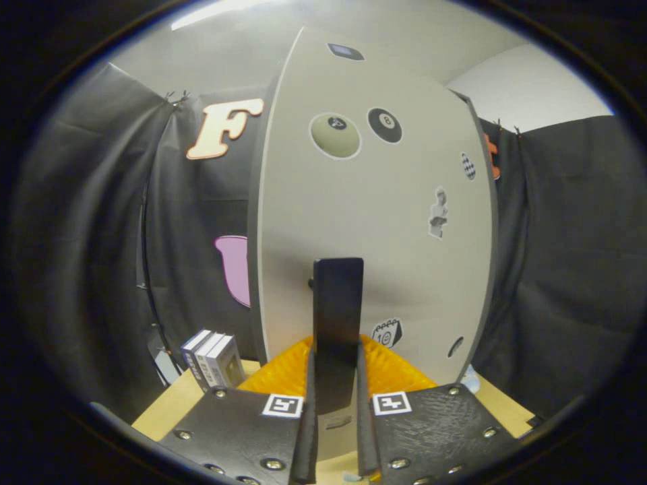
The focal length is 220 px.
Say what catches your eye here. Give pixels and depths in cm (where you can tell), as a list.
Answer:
- small box (216,360): 45.0 cm
- cabinet door (368,223)
- orange ridged mat (280,374)
- dark upright handle (337,323)
- wooden table (173,407)

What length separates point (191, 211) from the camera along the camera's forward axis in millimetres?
668

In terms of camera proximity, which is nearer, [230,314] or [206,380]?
[206,380]

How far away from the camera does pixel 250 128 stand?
2.192 feet

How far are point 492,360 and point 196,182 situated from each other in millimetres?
1776

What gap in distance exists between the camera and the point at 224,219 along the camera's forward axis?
0.680 meters

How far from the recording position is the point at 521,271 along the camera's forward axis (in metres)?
0.800

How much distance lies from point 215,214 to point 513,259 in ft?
4.337

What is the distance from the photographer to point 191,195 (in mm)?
665

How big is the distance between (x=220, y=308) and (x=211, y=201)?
0.419 meters

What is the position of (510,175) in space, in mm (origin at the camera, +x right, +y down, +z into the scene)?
(953, -419, 785)

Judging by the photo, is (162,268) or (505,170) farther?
(505,170)

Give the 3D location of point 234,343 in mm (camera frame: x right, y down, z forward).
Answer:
(-288, 363, 593)

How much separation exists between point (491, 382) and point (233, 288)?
1533 millimetres

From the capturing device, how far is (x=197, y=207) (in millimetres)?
670

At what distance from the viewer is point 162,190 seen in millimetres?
646

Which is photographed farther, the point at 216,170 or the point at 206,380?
the point at 216,170

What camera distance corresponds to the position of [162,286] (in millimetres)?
655
